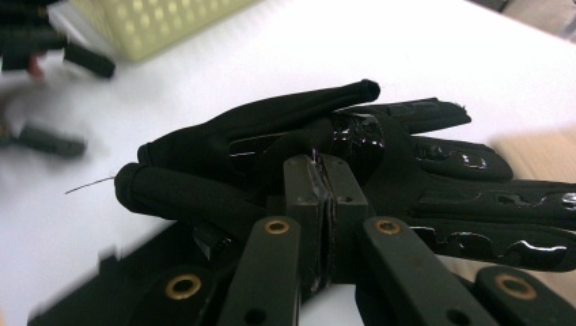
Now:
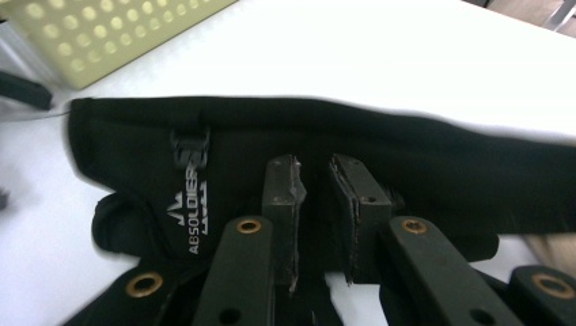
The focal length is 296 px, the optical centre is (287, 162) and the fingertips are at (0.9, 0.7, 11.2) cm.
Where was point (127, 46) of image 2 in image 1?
[177, 28]
